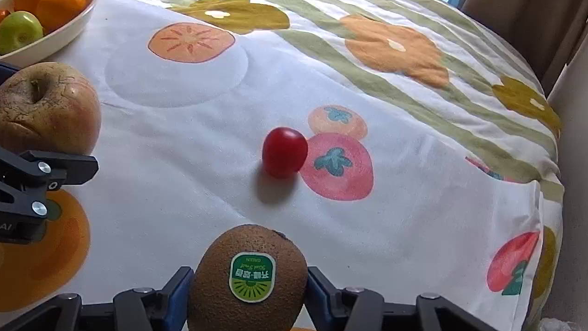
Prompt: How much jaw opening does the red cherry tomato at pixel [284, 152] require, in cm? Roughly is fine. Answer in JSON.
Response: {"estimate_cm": 3}

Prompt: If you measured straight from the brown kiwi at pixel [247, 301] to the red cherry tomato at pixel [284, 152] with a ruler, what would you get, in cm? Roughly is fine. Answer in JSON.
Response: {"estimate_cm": 12}

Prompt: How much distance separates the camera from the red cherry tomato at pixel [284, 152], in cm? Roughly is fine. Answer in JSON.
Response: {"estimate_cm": 22}

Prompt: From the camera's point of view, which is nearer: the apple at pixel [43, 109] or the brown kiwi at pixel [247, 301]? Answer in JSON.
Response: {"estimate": "brown kiwi"}

